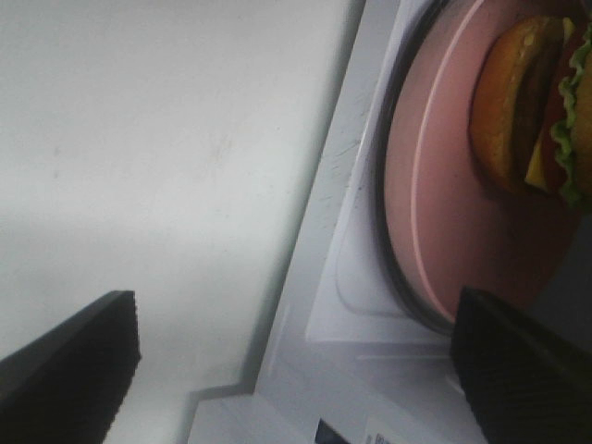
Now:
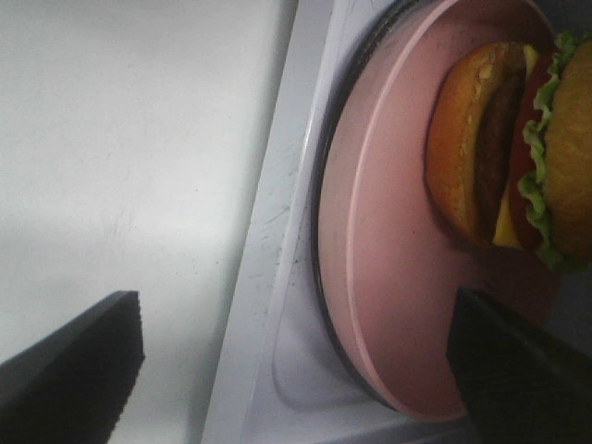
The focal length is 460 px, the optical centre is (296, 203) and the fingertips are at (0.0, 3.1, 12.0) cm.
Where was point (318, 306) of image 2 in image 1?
[373, 230]
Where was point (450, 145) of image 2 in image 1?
[494, 100]
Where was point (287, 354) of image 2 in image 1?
[347, 264]
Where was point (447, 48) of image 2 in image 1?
[496, 19]
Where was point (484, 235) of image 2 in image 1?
[516, 178]
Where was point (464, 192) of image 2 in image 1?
[503, 140]
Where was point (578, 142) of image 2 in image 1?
out of view
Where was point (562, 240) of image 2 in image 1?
[583, 180]
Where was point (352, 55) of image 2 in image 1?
[421, 16]
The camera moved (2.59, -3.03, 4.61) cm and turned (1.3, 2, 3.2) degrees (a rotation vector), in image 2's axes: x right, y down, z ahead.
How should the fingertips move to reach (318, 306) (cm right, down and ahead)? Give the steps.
In image 1: (373, 230)
Lens distortion: small
Corrected for the turn = (373, 230) rotated by (-1.3, -2, -3.2) degrees = (358, 236)
Disparity in y = 236 - 306 = -70 px
Pixels from centre = 236 - 203 = 33 px
Depth = (focal length · move down - pixels from centre · move ahead) / disparity = (460 · (-3.03) - 33 · 4.61) / (-70) = (-1393.8 - 152.13) / (-70) = -1545.93 / (-70) = 22.1 cm
Right of the camera = (x - centre x) · depth / focal length = (318 - 296) · 22.1 / 460 = 1.1 cm
Down from the camera = (y - centre y) · depth / focal length = (306 - 203) · 22.1 / 460 = 4.9 cm
Offset = (right, down, depth) - fingertips = (1.1, 4.9, 22.1) - (0.0, 3.1, 12.0) = (1.1, 1.8, 10.1) cm
Would closing now pinch that exact spot? no
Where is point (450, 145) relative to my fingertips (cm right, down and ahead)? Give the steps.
In image 1: (494, 100)
Lens distortion: small
Corrected for the turn = (494, 100) rotated by (-1.3, -2, -3.2) degrees = (469, 102)
Disparity in y = 102 - 145 = -43 px
Pixels from centre = 102 - 203 = -101 px
Depth = (focal length · move down - pixels from centre · move ahead) / disparity = (460 · (-3.03) - (-101) · 4.61) / (-43) = (-1393.8 - (-465.61)) / (-43) = -928.19 / (-43) = 21.6 cm
Right of the camera = (x - centre x) · depth / focal length = (450 - 296) · 21.6 / 460 = 7.2 cm
Down from the camera = (y - centre y) · depth / focal length = (145 - 203) · 21.6 / 460 = -2.7 cm
Offset = (right, down, depth) - fingertips = (7.2, -2.7, 21.6) - (0.0, 3.1, 12.0) = (7.2, -5.8, 9.6) cm
Would closing now pinch that exact spot? no
